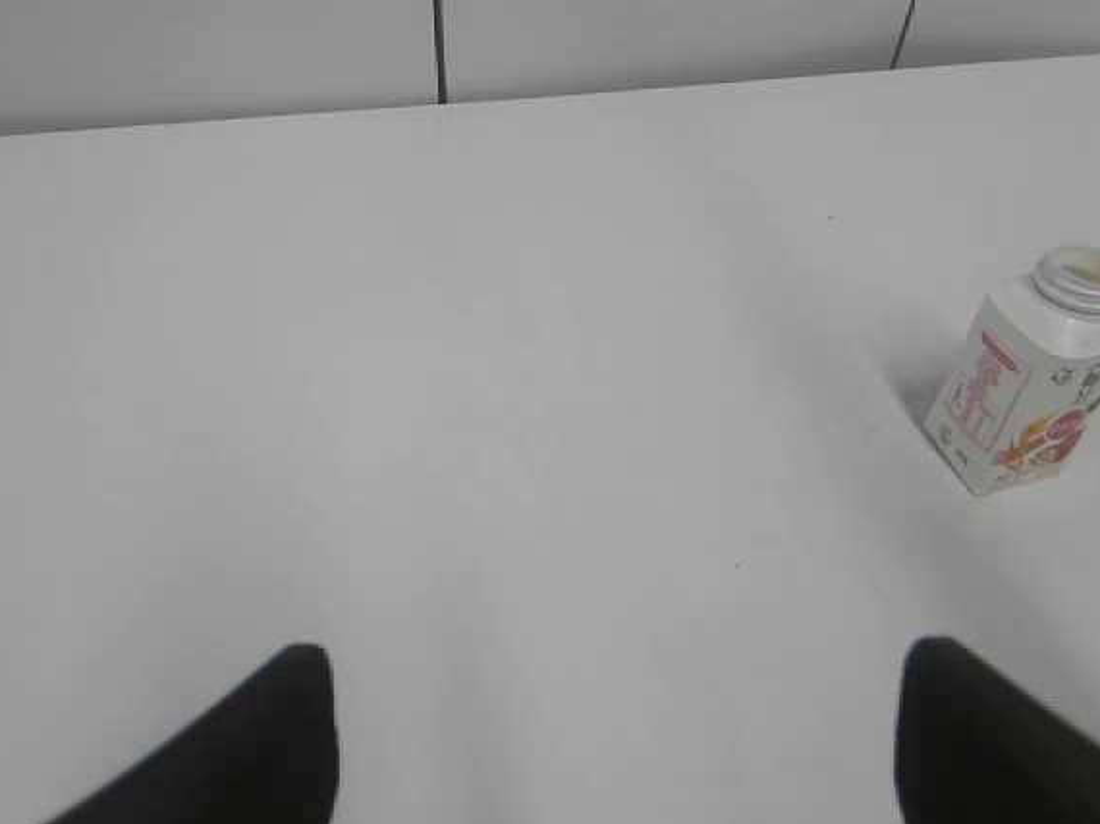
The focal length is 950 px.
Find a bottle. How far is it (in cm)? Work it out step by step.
Pixel: (1056, 332)
Edges: (974, 326), (1097, 408)
Span in pixels = √((1097 - 974)² + (408 - 326)²) = 148 px
Actual span ≈ 6.5 cm
Depth = focal length × actual span / span in pixels = 950 × 6.5 / 148 = 41.7 cm
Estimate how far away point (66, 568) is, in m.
0.402
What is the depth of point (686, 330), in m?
0.529
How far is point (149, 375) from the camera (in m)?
0.481
